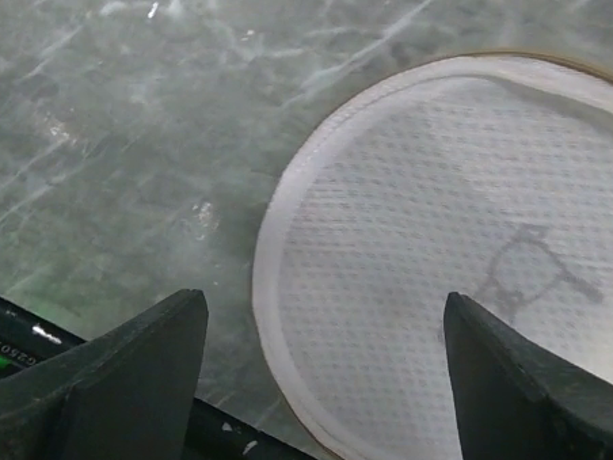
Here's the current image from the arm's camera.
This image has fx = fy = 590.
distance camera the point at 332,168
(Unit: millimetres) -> 190
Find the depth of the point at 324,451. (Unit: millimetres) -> 227
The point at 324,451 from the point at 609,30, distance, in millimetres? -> 180
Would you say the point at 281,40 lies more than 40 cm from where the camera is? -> Nope.
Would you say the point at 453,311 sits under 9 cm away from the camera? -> Nope.
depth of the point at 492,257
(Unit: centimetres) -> 19.2
